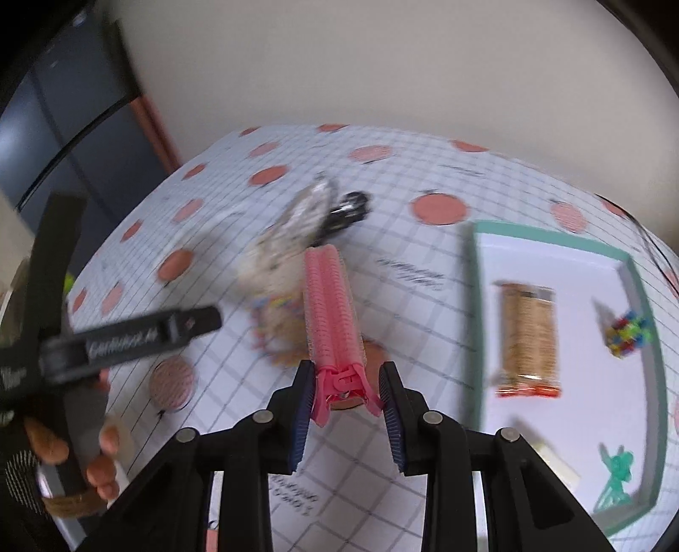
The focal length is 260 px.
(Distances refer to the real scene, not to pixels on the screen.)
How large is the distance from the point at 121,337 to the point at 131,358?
0.034 ft

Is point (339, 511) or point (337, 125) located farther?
point (337, 125)

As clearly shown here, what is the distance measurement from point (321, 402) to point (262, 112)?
0.796 metres

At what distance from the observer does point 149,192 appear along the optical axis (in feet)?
3.637

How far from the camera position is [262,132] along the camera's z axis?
562 millimetres

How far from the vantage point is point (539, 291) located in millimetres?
170

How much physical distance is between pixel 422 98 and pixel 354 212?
0.328 meters

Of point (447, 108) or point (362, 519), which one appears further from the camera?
point (447, 108)

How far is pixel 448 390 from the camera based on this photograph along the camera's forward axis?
17.5 cm

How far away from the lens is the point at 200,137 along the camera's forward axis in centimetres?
87.1

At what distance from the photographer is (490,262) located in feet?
0.737

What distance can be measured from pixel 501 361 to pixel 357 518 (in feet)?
0.518

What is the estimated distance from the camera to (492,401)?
0.526 feet

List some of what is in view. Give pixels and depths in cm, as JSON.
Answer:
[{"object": "pink hair roller", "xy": [332, 305], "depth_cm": 13.9}]

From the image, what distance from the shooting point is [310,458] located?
0.539ft

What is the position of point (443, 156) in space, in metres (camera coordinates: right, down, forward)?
(0.158, -0.228, 0.350)

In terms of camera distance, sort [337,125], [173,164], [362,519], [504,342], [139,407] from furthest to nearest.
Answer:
1. [173,164]
2. [337,125]
3. [139,407]
4. [504,342]
5. [362,519]

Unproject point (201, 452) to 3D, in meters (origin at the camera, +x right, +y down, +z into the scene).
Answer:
(-0.045, 0.048, 0.063)
